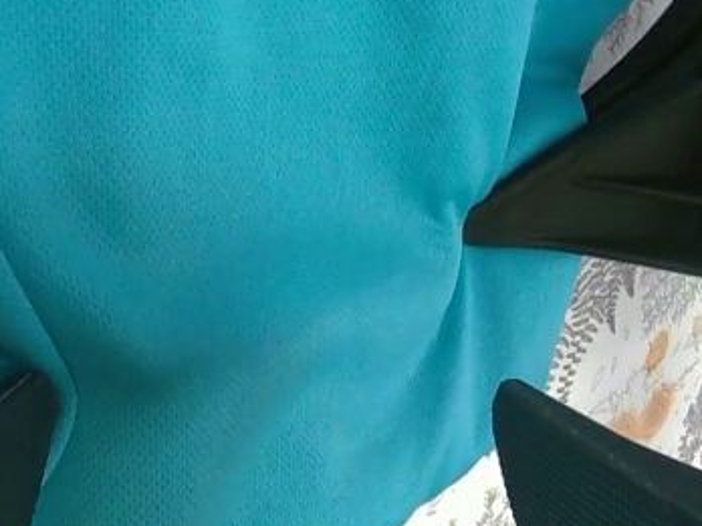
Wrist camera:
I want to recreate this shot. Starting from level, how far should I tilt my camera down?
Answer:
~43°.
